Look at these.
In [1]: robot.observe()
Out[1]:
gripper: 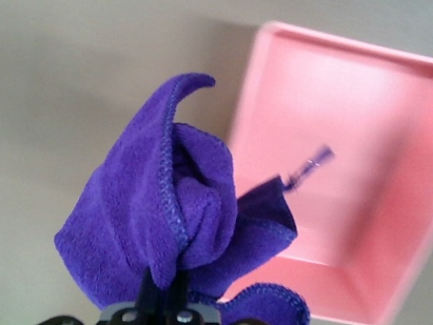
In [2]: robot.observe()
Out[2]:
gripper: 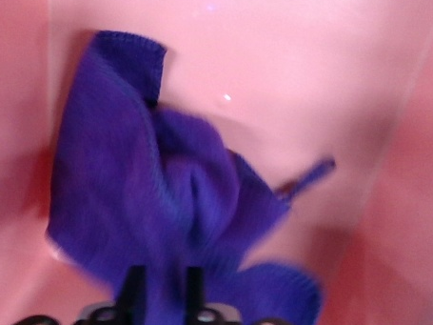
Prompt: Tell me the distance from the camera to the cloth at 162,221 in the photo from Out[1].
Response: 15.5 centimetres from the camera.

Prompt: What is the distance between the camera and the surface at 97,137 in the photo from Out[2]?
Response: Estimated at 20.1 centimetres.

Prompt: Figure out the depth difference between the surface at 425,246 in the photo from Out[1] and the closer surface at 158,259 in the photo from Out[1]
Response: I'd say 26.8 centimetres.

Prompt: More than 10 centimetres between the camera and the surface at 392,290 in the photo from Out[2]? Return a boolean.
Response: True

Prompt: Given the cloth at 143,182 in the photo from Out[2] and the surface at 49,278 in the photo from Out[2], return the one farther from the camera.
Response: That's the surface at 49,278 in the photo from Out[2].

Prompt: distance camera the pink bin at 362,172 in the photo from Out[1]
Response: Somewhere near 49.8 centimetres.

